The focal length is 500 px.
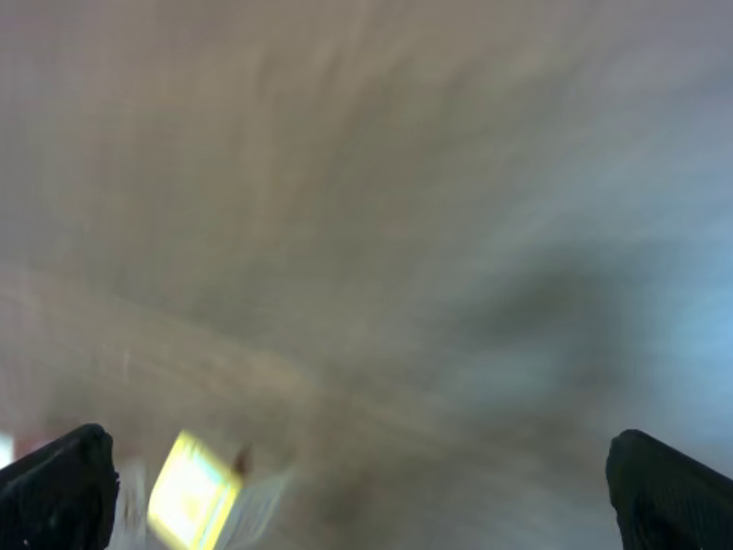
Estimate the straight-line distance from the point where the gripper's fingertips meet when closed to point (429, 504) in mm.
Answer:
84

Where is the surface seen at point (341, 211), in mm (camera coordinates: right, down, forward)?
(-10, -25, 198)

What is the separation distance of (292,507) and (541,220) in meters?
0.138

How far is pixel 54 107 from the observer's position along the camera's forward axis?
11.74 inches

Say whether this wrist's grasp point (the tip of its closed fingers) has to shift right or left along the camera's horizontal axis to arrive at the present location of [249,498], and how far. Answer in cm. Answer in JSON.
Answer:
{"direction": "left", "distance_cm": 4.7}

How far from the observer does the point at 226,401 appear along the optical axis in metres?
0.208

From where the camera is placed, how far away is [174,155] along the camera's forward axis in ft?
0.806

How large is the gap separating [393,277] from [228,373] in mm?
83

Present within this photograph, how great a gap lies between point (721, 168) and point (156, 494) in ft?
0.701

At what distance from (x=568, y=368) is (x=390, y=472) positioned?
70 mm

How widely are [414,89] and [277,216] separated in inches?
3.01

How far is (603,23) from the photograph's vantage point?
0.165m

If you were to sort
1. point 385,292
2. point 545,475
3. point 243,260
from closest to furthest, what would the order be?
point 545,475 < point 385,292 < point 243,260

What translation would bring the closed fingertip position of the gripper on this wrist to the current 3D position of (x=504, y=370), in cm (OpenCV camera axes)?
(4.4, -0.3, 6.7)

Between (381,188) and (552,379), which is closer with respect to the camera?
(552,379)

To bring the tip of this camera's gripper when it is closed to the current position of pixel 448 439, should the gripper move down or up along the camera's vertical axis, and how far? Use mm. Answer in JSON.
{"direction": "down", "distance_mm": 21}

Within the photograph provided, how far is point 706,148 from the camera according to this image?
0.480ft

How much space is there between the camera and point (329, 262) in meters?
0.197

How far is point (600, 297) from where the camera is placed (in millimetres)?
152

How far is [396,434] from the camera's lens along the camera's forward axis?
0.174 meters

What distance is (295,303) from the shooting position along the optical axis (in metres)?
0.201

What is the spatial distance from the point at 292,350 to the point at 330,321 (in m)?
0.020

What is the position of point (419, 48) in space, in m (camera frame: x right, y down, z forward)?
(0.021, -0.090, 0.195)

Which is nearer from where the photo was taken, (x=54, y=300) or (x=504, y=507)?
(x=504, y=507)

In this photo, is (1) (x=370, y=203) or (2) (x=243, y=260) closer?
(1) (x=370, y=203)

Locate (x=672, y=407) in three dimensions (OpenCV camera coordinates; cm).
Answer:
(8.8, 3.8, 14.0)

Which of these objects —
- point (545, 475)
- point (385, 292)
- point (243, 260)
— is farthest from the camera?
point (243, 260)
